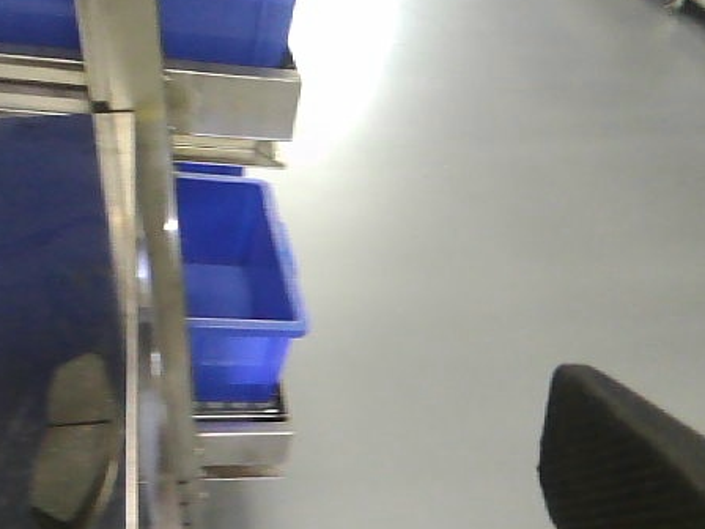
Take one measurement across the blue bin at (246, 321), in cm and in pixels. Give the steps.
Physical size ~ 37.3 cm
Endpoints: (234, 178), (253, 403)
Apparent size = sqrt((253 - 234)**2 + (403 - 178)**2) = 226 px
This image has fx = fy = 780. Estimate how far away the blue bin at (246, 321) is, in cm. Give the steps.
Depth = focal length * physical size / apparent size = 780 * 37.3 / 226 = 128.7 cm
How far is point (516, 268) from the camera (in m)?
1.74
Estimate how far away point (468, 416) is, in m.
1.42
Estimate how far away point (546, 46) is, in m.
2.60
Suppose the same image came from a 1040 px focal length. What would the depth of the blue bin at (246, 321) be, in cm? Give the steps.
Depth = focal length * physical size / apparent size = 1040 * 37.3 / 226 = 171.6 cm
